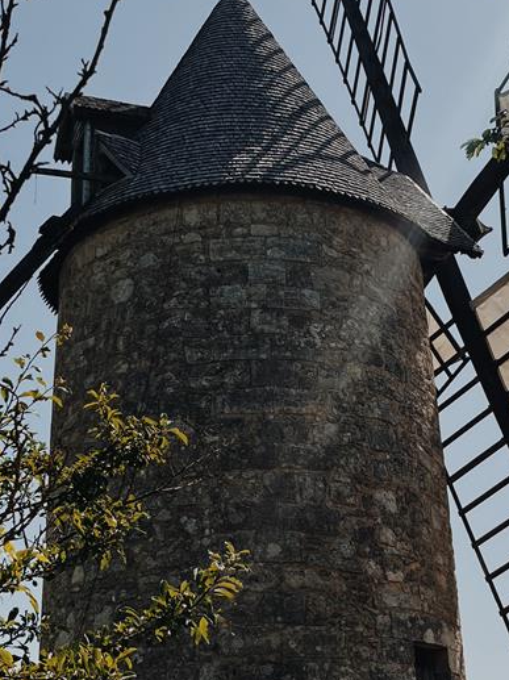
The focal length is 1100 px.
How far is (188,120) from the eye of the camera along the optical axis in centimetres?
1123

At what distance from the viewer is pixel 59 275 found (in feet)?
38.4

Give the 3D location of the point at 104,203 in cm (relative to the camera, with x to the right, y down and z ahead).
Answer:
(-143, -130, 1047)

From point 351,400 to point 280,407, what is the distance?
0.71 metres

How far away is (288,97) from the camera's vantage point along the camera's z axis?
11.7 meters

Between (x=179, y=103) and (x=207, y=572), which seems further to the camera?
(x=179, y=103)

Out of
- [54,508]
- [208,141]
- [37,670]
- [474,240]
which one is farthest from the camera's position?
[474,240]

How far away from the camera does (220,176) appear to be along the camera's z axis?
1011 cm

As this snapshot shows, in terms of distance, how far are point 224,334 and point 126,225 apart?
1680 mm

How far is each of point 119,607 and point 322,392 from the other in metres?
2.48

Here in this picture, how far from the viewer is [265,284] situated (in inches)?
386

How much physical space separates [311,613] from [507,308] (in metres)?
5.47

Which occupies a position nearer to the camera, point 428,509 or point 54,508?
point 54,508

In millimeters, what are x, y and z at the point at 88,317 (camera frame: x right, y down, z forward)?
(-1577, -212, 10442)

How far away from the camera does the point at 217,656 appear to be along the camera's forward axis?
8375 mm

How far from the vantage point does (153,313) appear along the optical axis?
9.85m

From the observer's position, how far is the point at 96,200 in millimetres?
10710

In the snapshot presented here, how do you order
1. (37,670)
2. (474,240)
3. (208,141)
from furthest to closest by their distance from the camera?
(474,240), (208,141), (37,670)

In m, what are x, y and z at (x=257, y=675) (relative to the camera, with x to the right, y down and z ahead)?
(0.02, 2.54, 8.31)

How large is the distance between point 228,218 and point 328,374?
1.72m

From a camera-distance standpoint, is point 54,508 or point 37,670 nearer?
point 37,670

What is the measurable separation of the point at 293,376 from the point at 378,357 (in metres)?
1.00

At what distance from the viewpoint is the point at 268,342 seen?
31.3 feet
